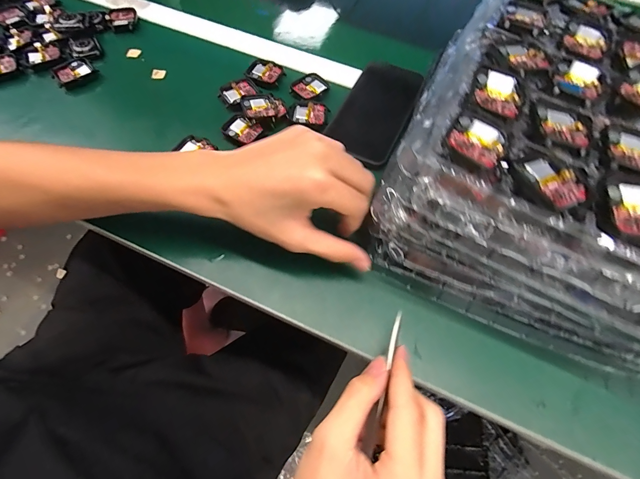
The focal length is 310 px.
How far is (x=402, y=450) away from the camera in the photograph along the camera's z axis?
18.5 centimetres

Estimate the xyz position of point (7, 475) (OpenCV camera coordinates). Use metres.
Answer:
(-0.255, 0.193, 0.255)

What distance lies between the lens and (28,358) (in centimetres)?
37.7

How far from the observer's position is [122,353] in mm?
413

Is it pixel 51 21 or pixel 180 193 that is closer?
pixel 180 193

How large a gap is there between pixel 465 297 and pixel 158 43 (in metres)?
0.50

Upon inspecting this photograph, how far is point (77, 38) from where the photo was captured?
0.42 m

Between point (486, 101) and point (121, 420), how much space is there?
0.46 metres

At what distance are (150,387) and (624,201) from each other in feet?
1.57

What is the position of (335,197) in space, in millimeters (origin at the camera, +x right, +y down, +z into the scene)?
(11, -30, 224)

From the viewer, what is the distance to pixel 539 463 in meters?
0.80

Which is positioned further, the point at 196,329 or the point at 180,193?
the point at 196,329

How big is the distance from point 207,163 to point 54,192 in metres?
0.12

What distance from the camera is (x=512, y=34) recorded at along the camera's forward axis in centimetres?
24.9

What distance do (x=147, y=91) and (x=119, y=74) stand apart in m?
0.04

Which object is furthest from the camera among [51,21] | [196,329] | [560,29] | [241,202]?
[196,329]

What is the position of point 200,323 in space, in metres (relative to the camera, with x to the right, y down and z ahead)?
(-0.271, 0.191, 0.710)

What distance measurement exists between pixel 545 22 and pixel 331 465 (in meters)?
0.37

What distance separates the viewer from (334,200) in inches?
8.87

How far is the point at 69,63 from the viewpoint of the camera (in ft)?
1.30

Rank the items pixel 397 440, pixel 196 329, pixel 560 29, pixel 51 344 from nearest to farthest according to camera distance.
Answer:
pixel 397 440 → pixel 560 29 → pixel 51 344 → pixel 196 329

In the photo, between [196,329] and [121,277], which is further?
[196,329]

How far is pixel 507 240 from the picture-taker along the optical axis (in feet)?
0.62
